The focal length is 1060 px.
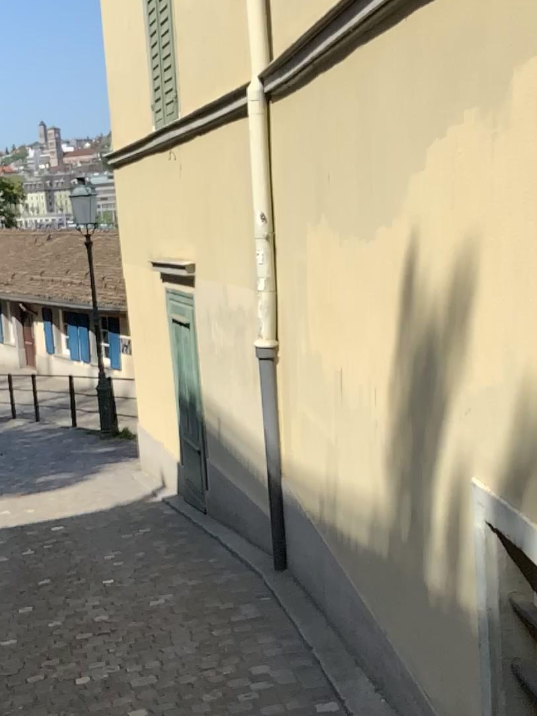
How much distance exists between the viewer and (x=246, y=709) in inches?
160

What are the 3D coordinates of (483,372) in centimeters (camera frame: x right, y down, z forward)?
(53, 4, 262)

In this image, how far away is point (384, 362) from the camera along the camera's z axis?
3.59 meters

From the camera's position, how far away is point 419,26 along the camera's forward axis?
3.09m

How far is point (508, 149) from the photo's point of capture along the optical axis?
239 centimetres

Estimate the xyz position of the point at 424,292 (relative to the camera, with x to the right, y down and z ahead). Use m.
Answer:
(0.46, -0.19, 3.11)

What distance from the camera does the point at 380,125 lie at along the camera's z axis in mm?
3581

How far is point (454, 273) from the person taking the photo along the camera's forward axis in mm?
2835

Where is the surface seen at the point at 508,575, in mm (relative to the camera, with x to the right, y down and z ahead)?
(602, 545, 2626)

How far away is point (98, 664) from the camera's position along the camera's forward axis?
4.85m

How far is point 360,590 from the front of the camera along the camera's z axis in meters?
4.27

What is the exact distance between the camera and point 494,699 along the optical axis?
9.14 ft
